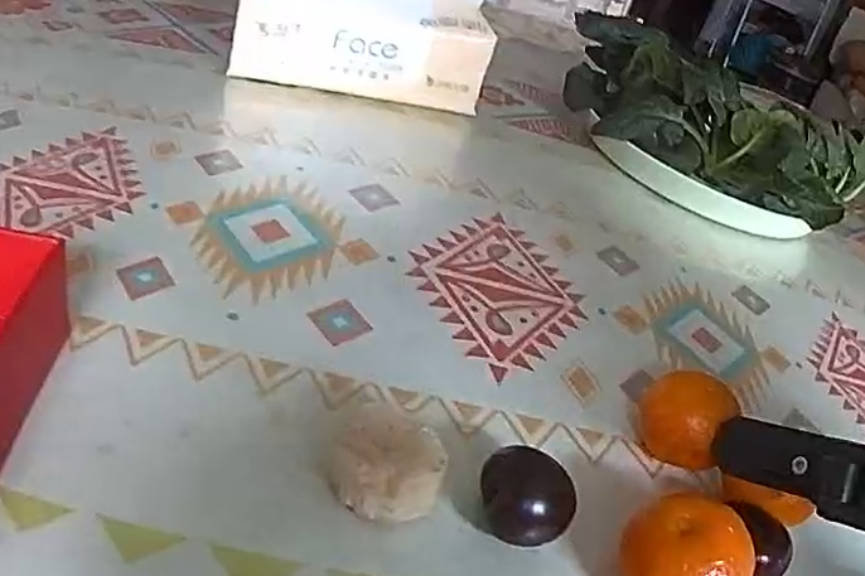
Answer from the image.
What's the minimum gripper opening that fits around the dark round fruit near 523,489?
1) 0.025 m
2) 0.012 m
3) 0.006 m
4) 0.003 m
1) 0.025 m
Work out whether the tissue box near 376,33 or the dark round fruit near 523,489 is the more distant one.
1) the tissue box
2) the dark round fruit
1) the tissue box
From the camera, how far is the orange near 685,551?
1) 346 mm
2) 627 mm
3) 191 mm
3) 191 mm
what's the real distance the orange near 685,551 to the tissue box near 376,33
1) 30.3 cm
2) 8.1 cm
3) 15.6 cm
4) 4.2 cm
1) 30.3 cm
